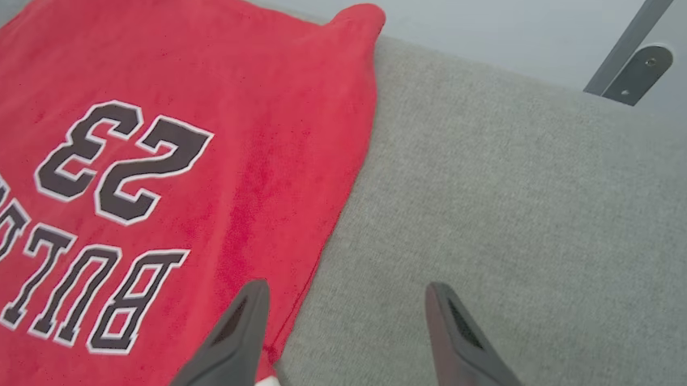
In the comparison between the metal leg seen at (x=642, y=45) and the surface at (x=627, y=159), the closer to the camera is the surface at (x=627, y=159).
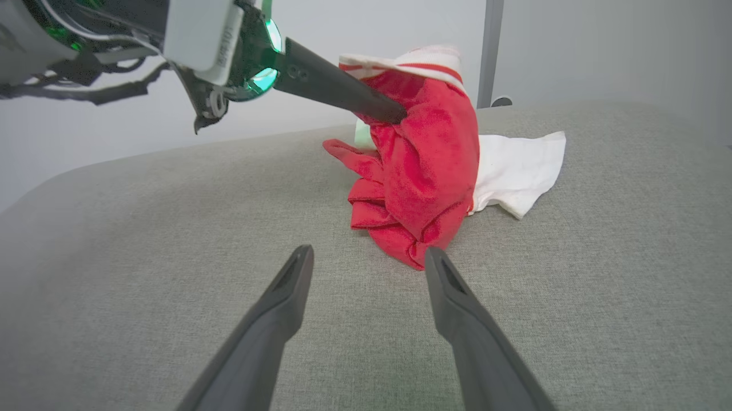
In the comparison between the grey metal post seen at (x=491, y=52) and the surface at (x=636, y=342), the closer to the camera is the surface at (x=636, y=342).
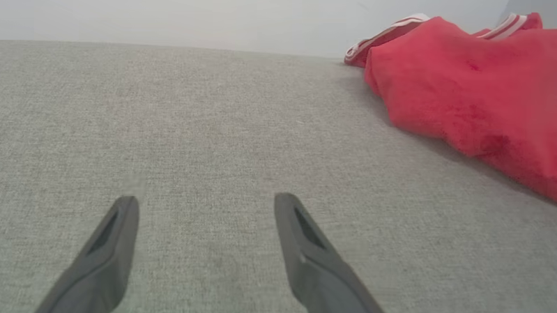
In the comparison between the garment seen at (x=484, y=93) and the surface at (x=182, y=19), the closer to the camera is the garment seen at (x=484, y=93).
